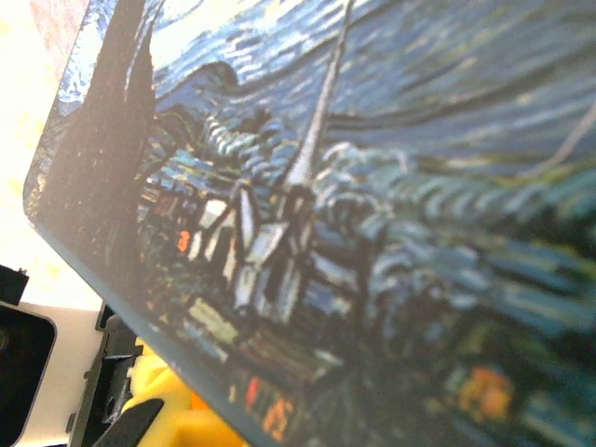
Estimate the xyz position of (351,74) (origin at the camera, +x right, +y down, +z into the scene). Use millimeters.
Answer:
(9, -26, 66)

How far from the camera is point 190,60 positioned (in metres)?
0.091

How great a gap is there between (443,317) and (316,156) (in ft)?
0.111

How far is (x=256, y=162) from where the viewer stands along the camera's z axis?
0.236 feet

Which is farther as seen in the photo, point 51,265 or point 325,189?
point 51,265

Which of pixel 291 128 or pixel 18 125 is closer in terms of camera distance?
pixel 291 128

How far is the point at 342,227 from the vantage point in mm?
61

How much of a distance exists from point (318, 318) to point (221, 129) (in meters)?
0.045

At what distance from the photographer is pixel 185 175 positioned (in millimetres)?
81

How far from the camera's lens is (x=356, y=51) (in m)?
0.066

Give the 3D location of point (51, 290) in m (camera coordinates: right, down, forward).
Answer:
(-0.409, 0.114, 0.590)

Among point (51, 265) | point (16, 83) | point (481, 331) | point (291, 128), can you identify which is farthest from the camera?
point (51, 265)

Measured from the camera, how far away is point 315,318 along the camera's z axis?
61 mm

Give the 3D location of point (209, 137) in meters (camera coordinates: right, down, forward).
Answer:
(-0.021, -0.018, 0.080)

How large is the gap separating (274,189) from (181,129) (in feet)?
0.109

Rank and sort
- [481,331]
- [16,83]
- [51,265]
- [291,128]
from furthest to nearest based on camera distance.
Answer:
[51,265] → [16,83] → [291,128] → [481,331]

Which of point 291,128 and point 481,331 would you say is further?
point 291,128

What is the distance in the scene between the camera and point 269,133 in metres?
0.072

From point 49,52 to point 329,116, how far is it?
544 mm

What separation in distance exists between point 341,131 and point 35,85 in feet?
2.126

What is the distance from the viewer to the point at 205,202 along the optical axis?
0.076m

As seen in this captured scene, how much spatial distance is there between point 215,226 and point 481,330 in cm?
5.0

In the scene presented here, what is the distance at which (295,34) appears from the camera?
0.243 feet
